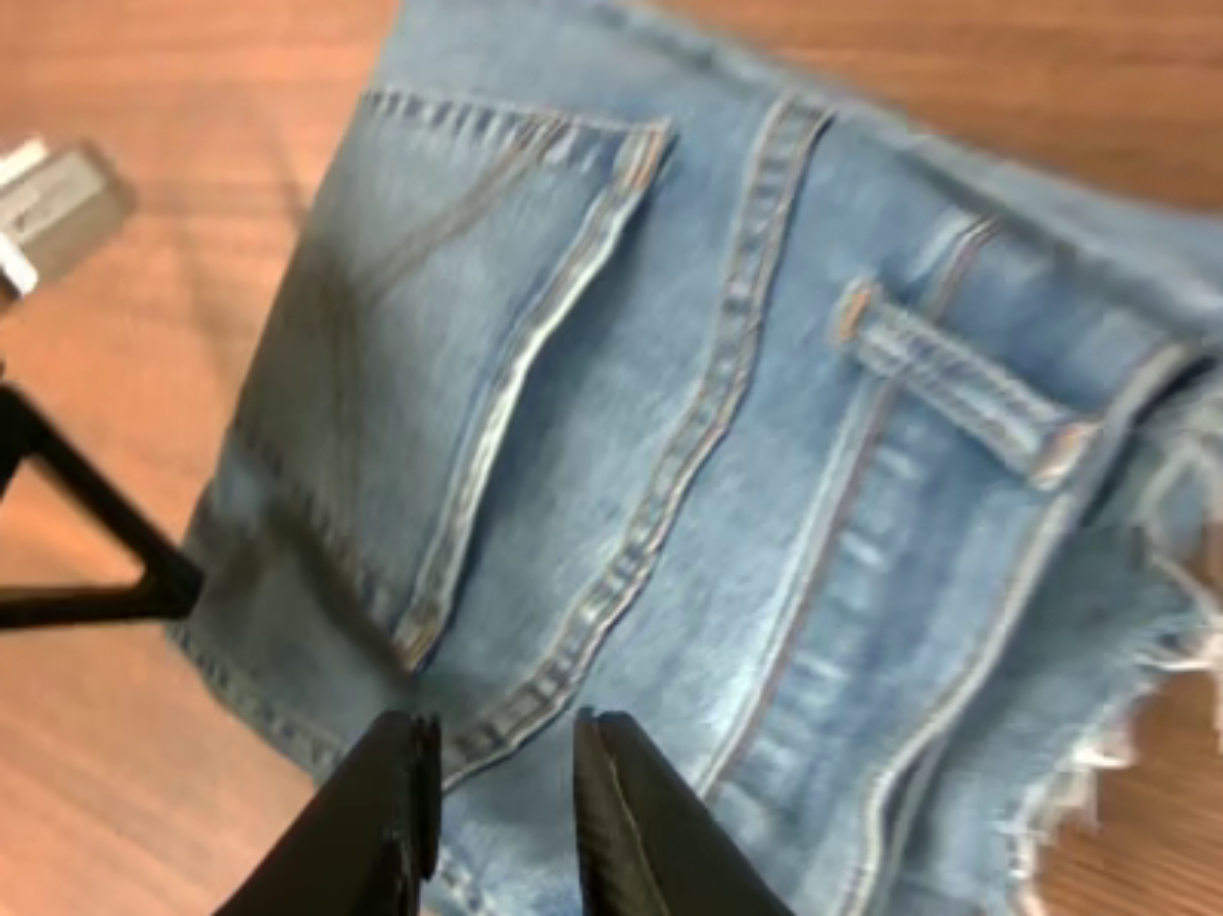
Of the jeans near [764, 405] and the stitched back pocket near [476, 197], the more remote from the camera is the stitched back pocket.
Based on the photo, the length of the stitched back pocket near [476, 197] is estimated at 14.2 centimeters.
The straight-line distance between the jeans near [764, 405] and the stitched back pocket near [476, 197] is 10.8 centimeters.
